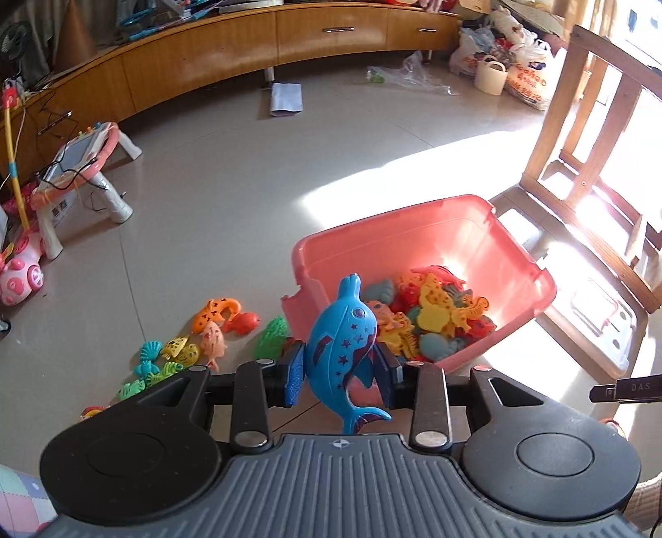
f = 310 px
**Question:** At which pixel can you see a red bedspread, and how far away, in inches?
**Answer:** I don't see any red bedspread in this image.

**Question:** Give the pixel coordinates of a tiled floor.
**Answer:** (215,199)

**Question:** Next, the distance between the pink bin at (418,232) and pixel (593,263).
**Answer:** ~20.6 inches

